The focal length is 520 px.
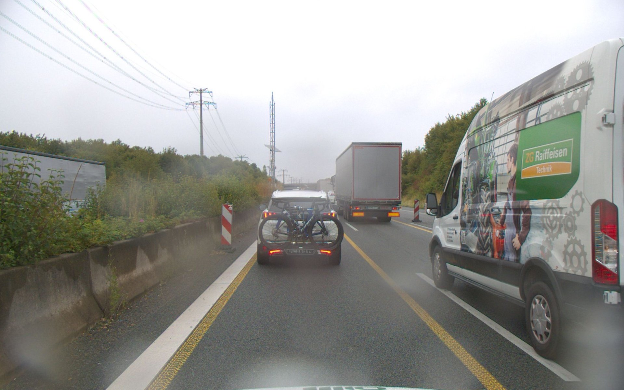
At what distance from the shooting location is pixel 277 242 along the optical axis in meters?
9.94

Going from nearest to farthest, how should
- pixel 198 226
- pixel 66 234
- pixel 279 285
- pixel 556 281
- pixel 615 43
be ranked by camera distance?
pixel 615 43
pixel 556 281
pixel 66 234
pixel 279 285
pixel 198 226

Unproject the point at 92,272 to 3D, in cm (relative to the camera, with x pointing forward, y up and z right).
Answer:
(622, -91, -266)

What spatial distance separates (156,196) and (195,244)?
1.77 meters

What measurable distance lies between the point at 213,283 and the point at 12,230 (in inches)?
166

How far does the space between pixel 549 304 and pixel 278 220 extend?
643 cm

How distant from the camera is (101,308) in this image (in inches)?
242

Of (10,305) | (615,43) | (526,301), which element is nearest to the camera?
(615,43)

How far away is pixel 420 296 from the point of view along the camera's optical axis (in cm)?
792

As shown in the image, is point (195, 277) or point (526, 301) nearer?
point (526, 301)

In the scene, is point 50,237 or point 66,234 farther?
point 66,234

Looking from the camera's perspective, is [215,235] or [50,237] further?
[215,235]

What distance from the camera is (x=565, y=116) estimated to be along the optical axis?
479cm

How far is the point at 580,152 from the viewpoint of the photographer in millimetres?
4481

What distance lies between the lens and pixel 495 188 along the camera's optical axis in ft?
20.8

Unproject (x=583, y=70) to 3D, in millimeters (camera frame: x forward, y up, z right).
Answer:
(4552, 1005, 2315)

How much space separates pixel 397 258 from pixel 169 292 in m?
6.19

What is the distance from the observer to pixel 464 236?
7.43m

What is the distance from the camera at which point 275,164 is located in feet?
200

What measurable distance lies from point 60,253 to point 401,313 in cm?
416

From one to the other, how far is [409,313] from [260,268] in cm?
446

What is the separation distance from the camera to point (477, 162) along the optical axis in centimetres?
703

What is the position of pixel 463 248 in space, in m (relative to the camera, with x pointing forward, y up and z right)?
(7.50, -0.77, 2.10)
